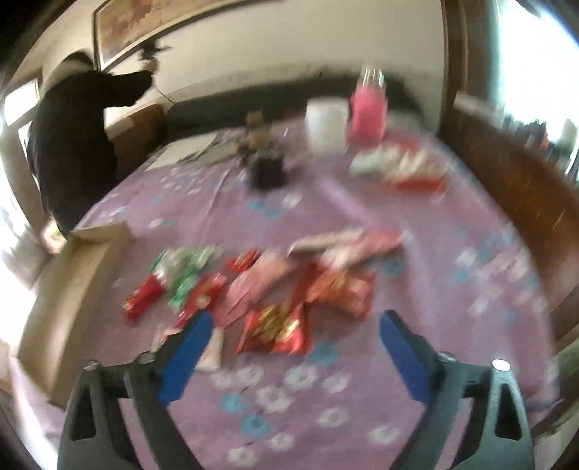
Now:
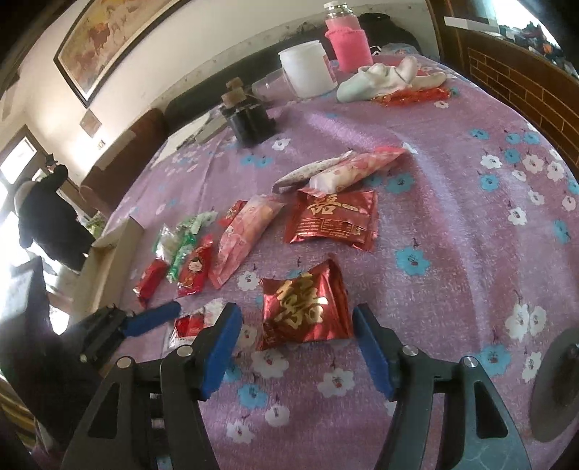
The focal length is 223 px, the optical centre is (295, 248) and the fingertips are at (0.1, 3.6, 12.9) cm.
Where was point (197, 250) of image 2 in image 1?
[205, 286]
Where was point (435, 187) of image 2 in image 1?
[420, 275]
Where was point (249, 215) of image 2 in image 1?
[264, 270]
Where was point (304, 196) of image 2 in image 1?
[317, 267]
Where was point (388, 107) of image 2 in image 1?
[392, 191]
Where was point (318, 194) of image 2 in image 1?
[330, 269]
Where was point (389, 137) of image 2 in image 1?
[391, 224]
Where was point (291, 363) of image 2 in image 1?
[294, 401]
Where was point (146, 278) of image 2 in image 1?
[140, 295]
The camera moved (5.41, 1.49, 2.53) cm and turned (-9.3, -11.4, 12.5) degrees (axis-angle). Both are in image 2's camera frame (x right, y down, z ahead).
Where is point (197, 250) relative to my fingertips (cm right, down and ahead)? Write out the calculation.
Same point in image 1: (205, 286)
Lens distortion: small
Corrected for the turn = (205, 286) rotated by (9.3, 11.4, -12.5) degrees = (260, 261)
Shift in x = 260 − 197 = 63 px
Pixels from centre = 260 − 295 = -35 px
Depth = (focal length × move right − pixels from centre × move ahead) ÷ shift = (223 × 5.41 − (-35) × 2.53) ÷ 63 = (1206.43 − (-88.55)) ÷ 63 = 1294.98 ÷ 63 = 20.6 cm
Right of the camera ≈ -9.7 cm
Down from the camera ≈ 0.2 cm
Offset = (right, down, depth) − fingertips = (-9.7, 0.2, 20.6) − (0.1, 3.6, 12.9) = (-9.8, -3.4, 7.7) cm
Would the fingertips close on that exact spot? no
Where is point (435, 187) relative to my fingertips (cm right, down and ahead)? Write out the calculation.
Same point in image 1: (420, 275)
Lens distortion: noticeable, but triangulation still works here
Corrected for the turn = (420, 275) rotated by (9.3, 11.4, -12.5) degrees = (486, 203)
Shift in x = 486 − 435 = 51 px
Pixels from centre = 486 − 295 = 191 px
Depth = (focal length × move right − pixels from centre × move ahead) ÷ shift = (223 × 5.41 − 191 × 2.53) ÷ 51 = (1206.43 − 483.23) ÷ 51 = 723.2 ÷ 51 = 14.2 cm
Right of the camera ≈ 10.7 cm
Down from the camera ≈ -4.7 cm
Offset = (right, down, depth) − fingertips = (10.7, -4.7, 14.2) − (0.1, 3.6, 12.9) = (10.6, -8.3, 1.3) cm
Would the fingertips close on that exact spot? no
